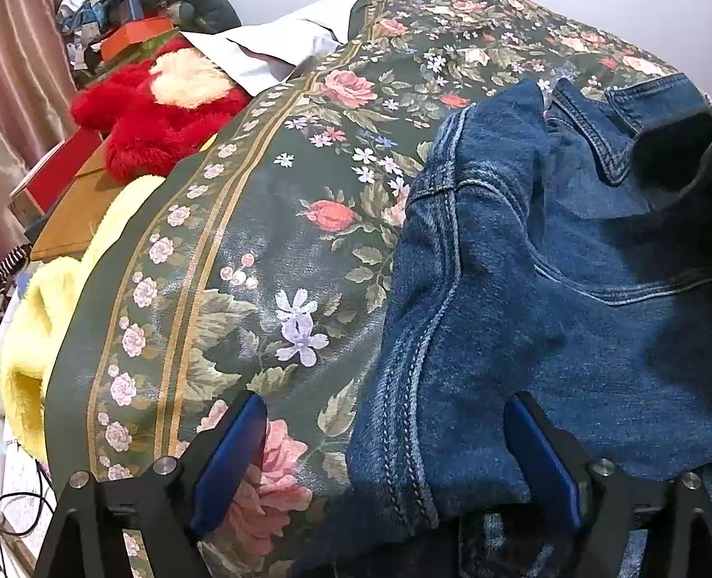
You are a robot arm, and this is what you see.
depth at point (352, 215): 150 mm
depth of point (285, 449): 104 mm
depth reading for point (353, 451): 96 mm
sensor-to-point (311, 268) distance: 134 mm
